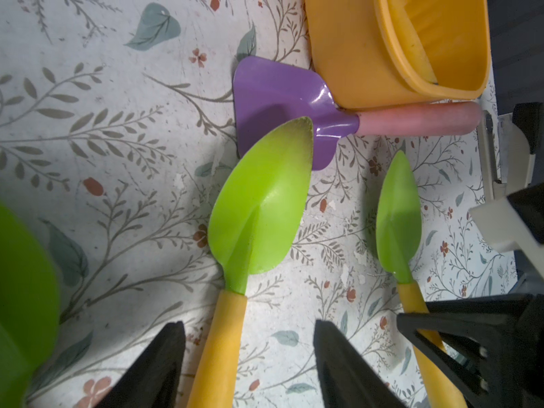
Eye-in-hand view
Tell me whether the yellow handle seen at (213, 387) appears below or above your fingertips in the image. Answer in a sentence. In the image, the yellow handle seen at (213, 387) is below the fingertips.
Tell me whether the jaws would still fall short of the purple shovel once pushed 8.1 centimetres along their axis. Yes.
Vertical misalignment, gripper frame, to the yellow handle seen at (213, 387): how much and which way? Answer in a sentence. Jog 4 centimetres down.
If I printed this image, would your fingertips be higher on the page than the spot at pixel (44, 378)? Yes.
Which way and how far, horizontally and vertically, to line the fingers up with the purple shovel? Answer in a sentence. You'd go 2 centimetres right and 8 centimetres up.
